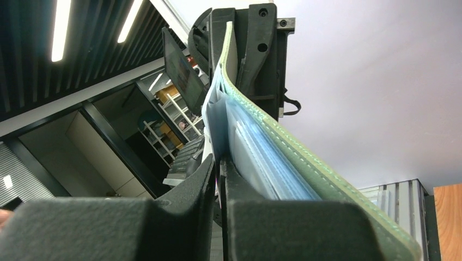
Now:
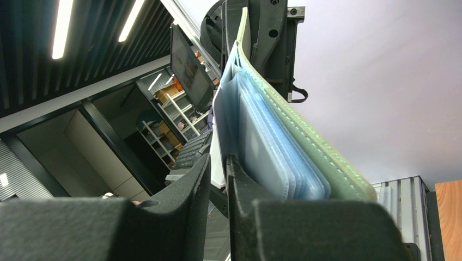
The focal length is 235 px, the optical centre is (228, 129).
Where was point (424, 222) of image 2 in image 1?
[422, 227]
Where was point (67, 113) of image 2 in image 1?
[68, 115]
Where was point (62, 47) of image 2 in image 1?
[62, 49]
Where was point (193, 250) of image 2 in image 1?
on the gripper
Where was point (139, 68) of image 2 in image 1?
[139, 69]
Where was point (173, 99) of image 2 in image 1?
[173, 99]
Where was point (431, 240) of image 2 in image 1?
[429, 247]
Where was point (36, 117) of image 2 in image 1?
[38, 119]
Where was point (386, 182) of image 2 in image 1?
[384, 185]
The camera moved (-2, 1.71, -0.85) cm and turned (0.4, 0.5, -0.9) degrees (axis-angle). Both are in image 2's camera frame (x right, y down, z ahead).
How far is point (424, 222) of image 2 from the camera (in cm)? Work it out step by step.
Match in image 1: (422, 227)
Lens distortion: small
Without the rotation = (422, 227) rotated by (-0.4, -0.5, 0.9) degrees = (418, 231)
Shift in y = 231 - 222 = 9 px, too small to triangulate
Depth by eye: about 48.3 cm
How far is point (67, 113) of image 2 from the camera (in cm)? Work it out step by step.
Match in image 1: (68, 115)
Lens distortion: small
Without the rotation = (68, 115) rotated by (-0.4, -0.5, 0.9) degrees = (65, 114)
Shift in x = 65 - 67 = -2 px, too small to triangulate
Depth by eye: about 385.6 cm
